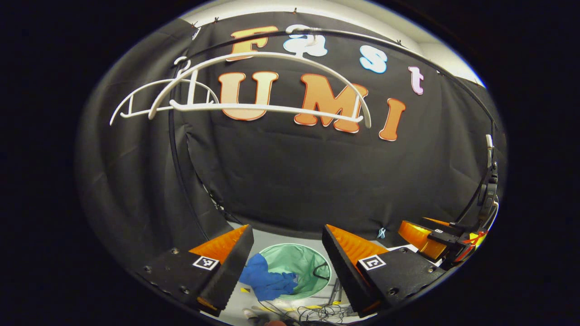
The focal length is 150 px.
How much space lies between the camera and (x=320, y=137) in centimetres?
70.9

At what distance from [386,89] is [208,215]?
1.47 meters

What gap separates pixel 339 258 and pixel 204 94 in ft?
2.96

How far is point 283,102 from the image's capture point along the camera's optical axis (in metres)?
0.63

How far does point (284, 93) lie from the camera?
0.61 meters

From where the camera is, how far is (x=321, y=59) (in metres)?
0.51

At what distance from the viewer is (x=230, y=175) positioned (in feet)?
3.00

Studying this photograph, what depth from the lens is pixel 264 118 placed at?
70.0cm

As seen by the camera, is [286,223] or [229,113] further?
[286,223]

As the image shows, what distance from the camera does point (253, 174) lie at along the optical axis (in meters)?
0.88

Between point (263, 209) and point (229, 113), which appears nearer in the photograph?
point (229, 113)

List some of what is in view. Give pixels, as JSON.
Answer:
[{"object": "round green hamper", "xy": [308, 262]}, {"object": "blue garment", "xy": [267, 279]}]

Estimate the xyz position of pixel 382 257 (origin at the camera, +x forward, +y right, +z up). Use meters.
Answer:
(0.063, 0.063, -0.071)

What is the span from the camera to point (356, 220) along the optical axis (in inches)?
37.84

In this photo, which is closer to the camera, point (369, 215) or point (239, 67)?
point (239, 67)

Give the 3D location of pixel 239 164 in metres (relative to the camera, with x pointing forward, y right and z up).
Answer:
(0.861, -0.308, 0.005)

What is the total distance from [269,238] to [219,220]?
0.45 meters

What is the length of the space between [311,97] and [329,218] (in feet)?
3.08
